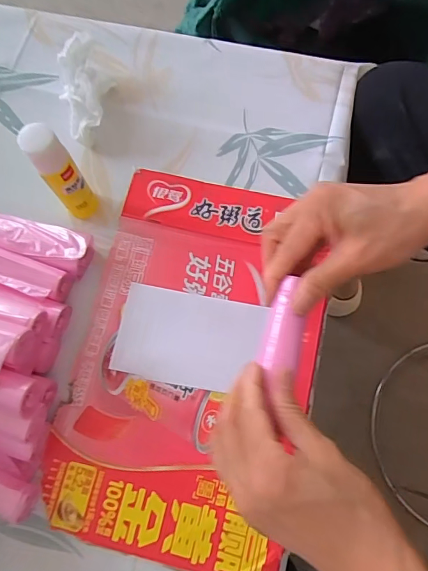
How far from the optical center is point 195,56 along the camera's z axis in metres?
0.456

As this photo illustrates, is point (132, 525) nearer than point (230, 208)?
Yes

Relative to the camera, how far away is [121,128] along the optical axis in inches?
17.18

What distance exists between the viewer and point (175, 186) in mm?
413

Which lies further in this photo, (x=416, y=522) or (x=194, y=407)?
(x=416, y=522)

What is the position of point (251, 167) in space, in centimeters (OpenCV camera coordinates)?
(3.6, -11.5, 42.1)

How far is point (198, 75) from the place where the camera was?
0.449 m

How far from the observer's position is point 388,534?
222 millimetres

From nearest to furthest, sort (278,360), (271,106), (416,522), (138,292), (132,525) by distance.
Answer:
(278,360)
(132,525)
(138,292)
(271,106)
(416,522)

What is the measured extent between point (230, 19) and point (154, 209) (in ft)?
1.107

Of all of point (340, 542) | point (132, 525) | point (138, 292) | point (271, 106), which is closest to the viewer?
point (340, 542)

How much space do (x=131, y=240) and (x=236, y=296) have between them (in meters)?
0.111

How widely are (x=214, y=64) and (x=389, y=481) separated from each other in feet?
2.332

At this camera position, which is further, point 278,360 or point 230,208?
point 230,208

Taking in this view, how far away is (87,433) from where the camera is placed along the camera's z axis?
1.171ft

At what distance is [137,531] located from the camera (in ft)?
1.104

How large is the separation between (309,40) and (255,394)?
22.75 inches

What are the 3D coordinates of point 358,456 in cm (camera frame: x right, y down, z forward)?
(25.6, 30.4, 76.6)

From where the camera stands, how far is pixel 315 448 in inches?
9.76

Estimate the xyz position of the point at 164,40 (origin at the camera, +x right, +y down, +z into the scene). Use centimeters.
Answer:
(-5.3, -26.2, 46.2)

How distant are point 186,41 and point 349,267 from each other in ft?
1.080

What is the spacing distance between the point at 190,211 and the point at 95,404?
19.2 centimetres

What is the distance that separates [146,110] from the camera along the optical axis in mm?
442
